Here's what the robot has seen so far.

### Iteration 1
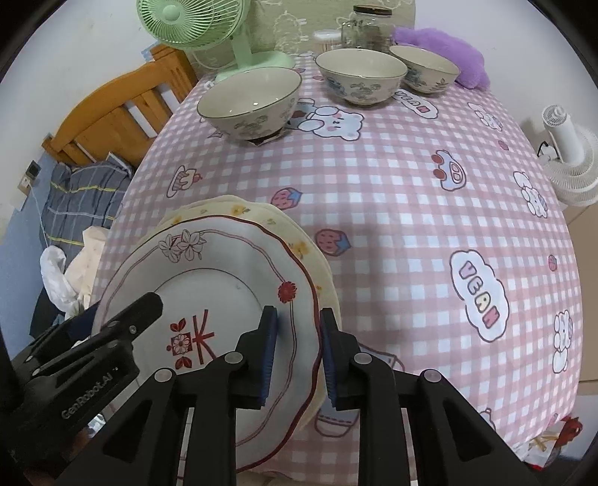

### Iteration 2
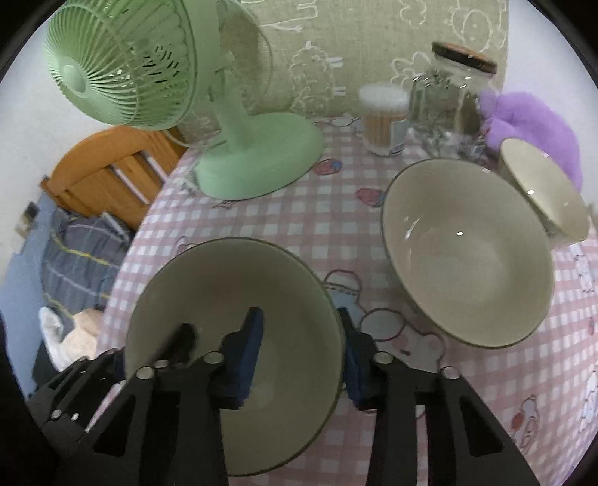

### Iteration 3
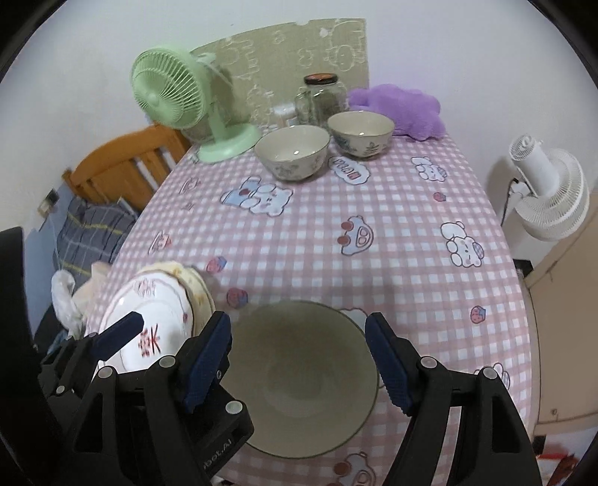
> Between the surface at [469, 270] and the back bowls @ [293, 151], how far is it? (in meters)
0.341 meters
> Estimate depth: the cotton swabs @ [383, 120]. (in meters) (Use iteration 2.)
0.194 meters
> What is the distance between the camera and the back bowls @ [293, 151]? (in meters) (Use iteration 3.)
0.382 meters
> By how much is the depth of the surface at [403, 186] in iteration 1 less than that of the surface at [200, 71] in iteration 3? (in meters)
0.065 meters
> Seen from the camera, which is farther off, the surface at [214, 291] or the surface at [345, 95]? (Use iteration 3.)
the surface at [345, 95]
